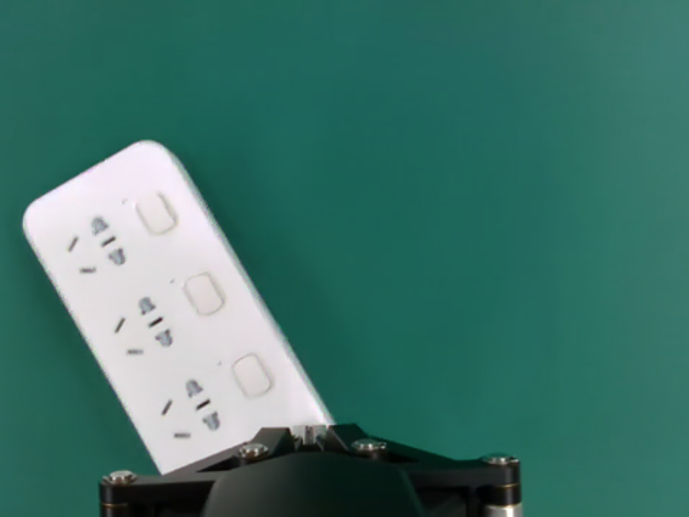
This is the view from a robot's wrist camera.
Query: distance camera the spot at pixel (x=510, y=414)
Use meters.
Result: 0.310 m.
Query: What is the distance between the spot at pixel (x=510, y=414) and the spot at pixel (x=343, y=362), measured point to point, in meters?
Result: 0.082 m.
Query: Could you tell me how far apart the spot at pixel (x=658, y=450) and the spot at pixel (x=503, y=138) really are, in meters?
Result: 0.164 m.
Query: Measure the spot at pixel (x=422, y=52) to the spot at pixel (x=444, y=28), straight line. Use meters.
Result: 0.016 m.
Query: Give me the depth of the spot at pixel (x=254, y=381). Use meters.
Result: 0.284 m.
Query: Depth reading at the spot at pixel (x=422, y=52), in meters?
Result: 0.322 m.
